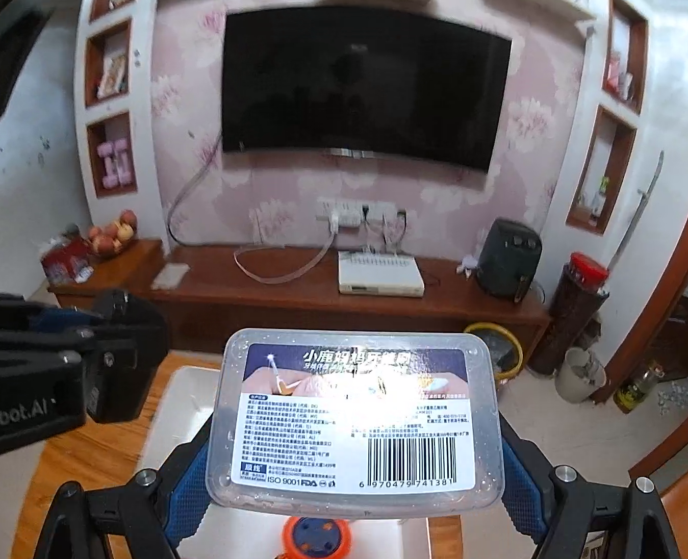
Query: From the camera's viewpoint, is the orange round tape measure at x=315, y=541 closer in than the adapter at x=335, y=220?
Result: yep
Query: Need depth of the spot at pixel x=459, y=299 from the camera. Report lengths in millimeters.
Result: roughly 1178 millimeters
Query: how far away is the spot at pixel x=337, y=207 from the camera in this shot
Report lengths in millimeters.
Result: roughly 1326 millimeters
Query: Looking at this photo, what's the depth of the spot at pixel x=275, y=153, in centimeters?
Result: roughly 119.8 centimeters
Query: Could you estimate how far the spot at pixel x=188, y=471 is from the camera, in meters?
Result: roughly 0.070 meters
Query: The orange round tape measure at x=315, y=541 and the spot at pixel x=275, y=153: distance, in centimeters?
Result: roughly 126.3 centimeters
